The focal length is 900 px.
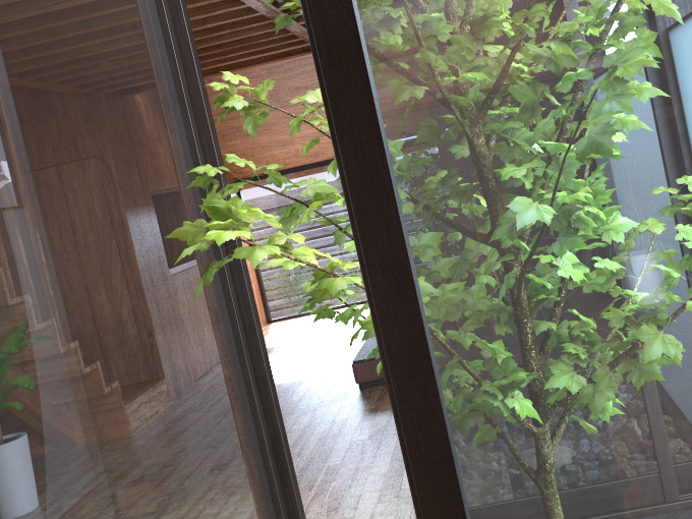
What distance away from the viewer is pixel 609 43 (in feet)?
2.89

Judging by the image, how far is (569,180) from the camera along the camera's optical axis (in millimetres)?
903

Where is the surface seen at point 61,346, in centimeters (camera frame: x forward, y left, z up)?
(195, 59, -18)

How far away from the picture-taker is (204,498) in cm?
254

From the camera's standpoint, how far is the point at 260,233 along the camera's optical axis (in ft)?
31.6

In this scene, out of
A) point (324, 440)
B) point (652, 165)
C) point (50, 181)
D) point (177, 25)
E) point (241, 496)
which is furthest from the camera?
point (324, 440)

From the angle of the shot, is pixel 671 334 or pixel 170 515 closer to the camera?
pixel 671 334

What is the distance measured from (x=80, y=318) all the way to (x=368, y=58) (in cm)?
133

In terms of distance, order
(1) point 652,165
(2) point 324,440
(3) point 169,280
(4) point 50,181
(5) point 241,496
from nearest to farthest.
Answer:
(1) point 652,165, (4) point 50,181, (3) point 169,280, (5) point 241,496, (2) point 324,440

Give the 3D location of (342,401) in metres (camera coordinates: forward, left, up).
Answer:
(5.50, 0.02, -0.85)

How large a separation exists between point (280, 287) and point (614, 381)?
8.80 m

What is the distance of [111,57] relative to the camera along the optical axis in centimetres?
253

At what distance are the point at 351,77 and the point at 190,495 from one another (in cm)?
180

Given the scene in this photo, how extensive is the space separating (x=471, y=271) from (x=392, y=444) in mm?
3583

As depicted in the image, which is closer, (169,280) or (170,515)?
(170,515)

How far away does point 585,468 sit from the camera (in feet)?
3.07

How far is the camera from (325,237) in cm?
953

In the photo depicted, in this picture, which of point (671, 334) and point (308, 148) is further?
point (308, 148)

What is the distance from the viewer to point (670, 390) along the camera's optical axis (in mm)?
913

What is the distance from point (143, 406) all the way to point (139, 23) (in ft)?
3.97

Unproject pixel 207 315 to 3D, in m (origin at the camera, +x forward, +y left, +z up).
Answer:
(2.86, 0.43, -0.17)

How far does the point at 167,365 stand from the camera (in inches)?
97.6

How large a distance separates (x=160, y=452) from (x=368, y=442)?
2.32 meters
